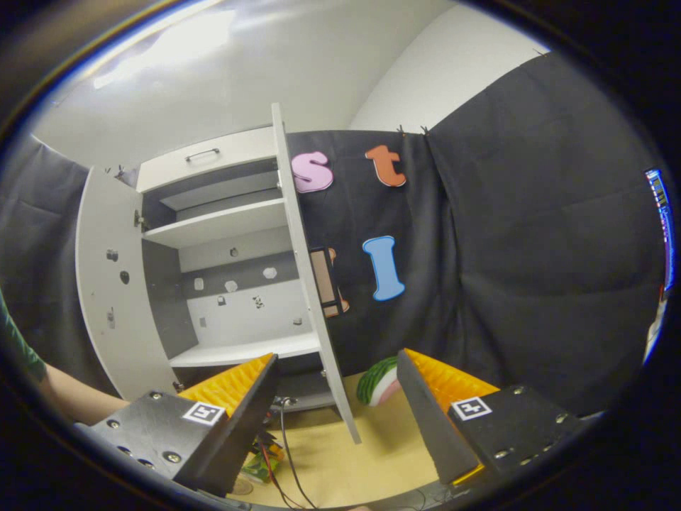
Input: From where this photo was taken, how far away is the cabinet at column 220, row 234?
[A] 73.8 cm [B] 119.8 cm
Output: [A] 73.8 cm
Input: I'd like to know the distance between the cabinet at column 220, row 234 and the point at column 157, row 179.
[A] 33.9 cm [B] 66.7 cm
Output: [A] 33.9 cm
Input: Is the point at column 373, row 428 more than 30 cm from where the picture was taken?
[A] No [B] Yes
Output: [B] Yes
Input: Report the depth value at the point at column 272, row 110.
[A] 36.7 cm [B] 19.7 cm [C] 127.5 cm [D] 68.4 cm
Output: [A] 36.7 cm
